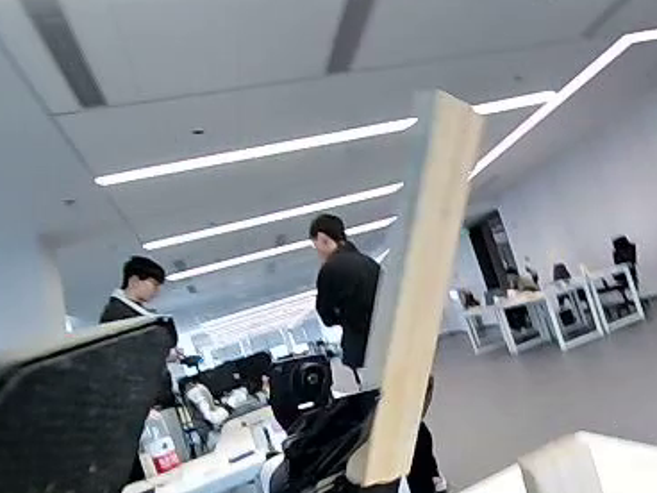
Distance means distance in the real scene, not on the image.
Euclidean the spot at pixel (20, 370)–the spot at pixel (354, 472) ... 0.30 m
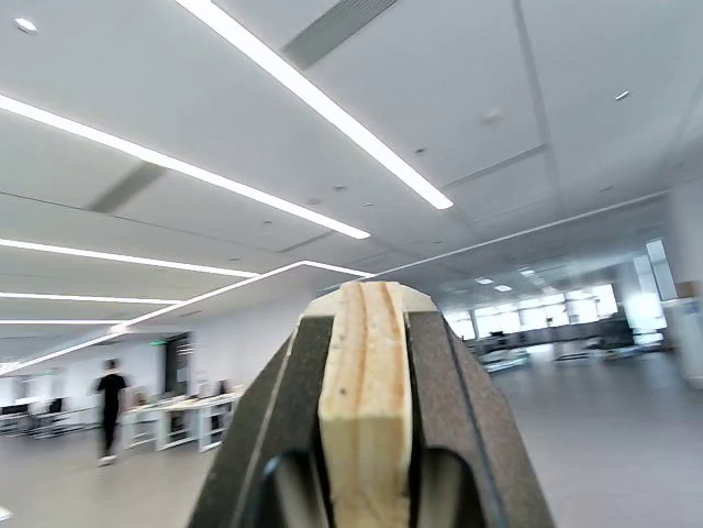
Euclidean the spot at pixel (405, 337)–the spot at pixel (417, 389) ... 0.01 m
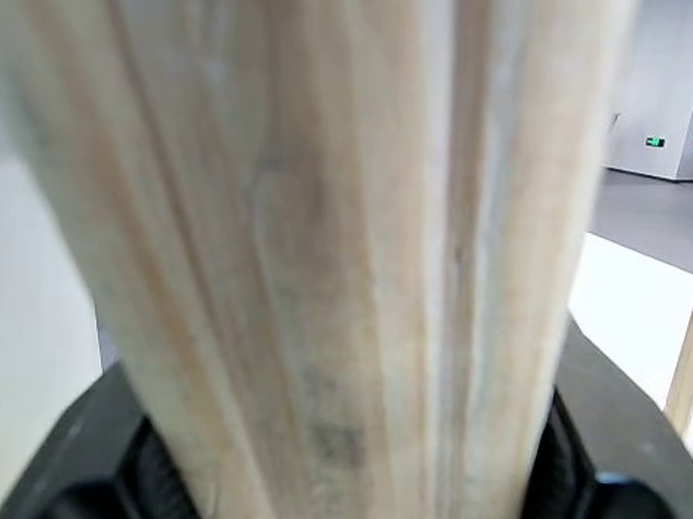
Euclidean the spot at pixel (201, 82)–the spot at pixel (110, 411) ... 0.05 m
